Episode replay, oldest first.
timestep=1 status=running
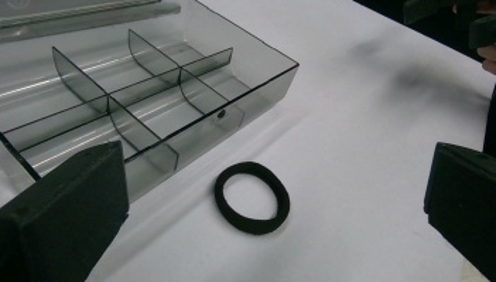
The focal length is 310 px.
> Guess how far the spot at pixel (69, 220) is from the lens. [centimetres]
6.3
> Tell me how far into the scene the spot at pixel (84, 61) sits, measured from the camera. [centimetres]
23.3
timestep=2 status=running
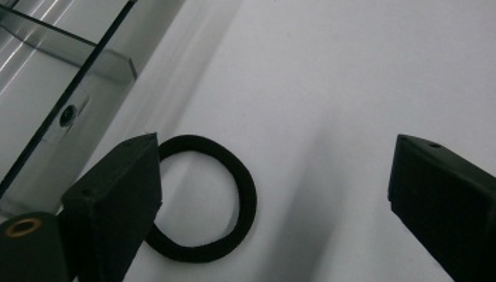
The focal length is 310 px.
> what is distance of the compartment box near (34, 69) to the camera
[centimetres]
12.5
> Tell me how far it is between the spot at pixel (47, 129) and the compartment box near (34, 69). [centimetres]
6.7
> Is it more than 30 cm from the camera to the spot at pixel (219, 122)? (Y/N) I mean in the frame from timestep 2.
N
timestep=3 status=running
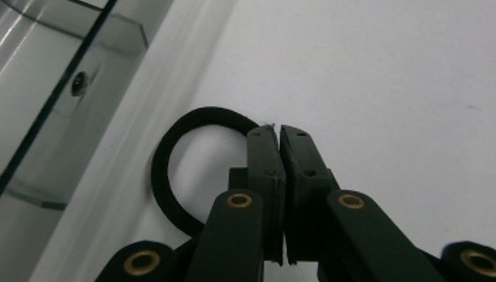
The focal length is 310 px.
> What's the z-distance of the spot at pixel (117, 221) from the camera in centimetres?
10.6
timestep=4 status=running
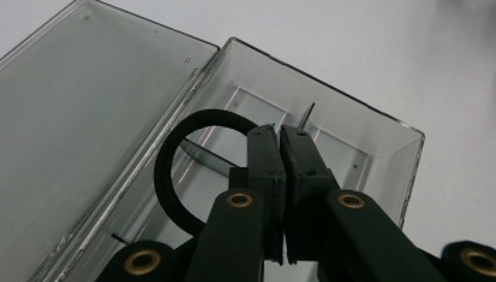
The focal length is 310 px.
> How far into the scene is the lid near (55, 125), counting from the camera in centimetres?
18.7
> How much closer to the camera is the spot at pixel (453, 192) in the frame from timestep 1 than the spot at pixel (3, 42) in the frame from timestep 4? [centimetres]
12.8
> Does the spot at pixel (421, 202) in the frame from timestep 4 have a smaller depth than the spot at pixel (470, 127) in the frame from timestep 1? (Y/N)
Y
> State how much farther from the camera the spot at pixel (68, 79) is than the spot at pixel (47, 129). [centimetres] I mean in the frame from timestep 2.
4.9
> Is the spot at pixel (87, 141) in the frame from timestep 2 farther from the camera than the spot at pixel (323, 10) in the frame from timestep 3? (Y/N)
N
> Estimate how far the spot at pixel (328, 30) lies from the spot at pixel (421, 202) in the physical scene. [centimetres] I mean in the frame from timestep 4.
14.8
